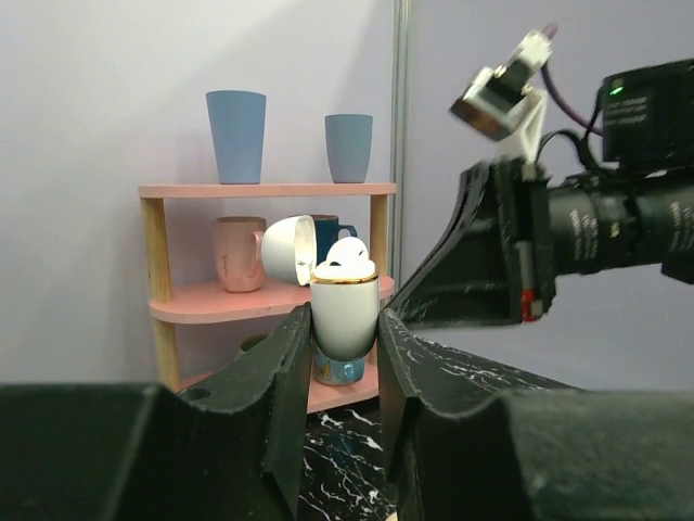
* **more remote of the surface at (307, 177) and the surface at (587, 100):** surface at (307, 177)
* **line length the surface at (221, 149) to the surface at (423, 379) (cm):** 60
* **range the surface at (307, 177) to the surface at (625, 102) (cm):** 69
